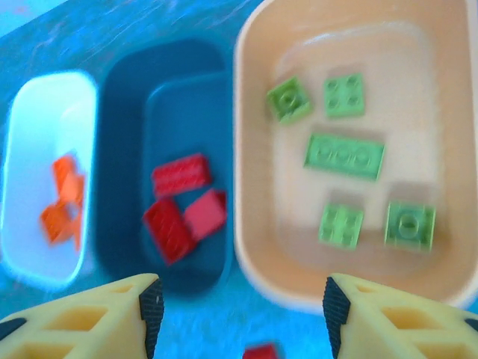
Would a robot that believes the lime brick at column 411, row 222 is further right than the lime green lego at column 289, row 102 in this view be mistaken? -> No.
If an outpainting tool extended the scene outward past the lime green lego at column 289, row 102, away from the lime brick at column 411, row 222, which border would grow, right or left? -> Left.
